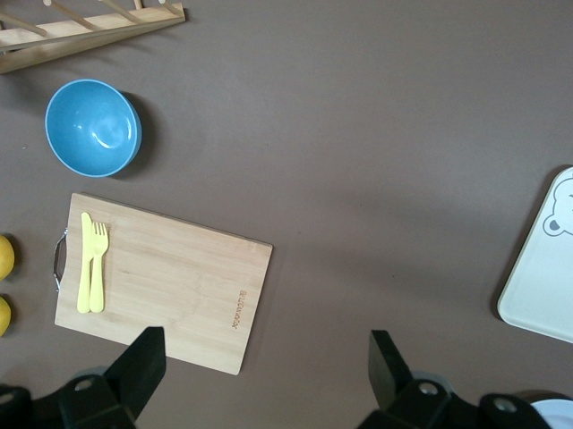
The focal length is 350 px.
Say the depth of the point at (164, 264).
Answer: 56.1 centimetres
closer to camera: the point at (553, 104) or the point at (217, 399)?
Answer: the point at (553, 104)
Estimate how far from the lens the point at (346, 254) is.
Answer: 55.8 centimetres
For this image, is the point at (175, 290) less than 80 centimetres away from the camera? Yes or no?
Answer: yes
If you stretched a string from the point at (164, 264) straight to the point at (553, 104), how long would it be?
Answer: 63.8 centimetres
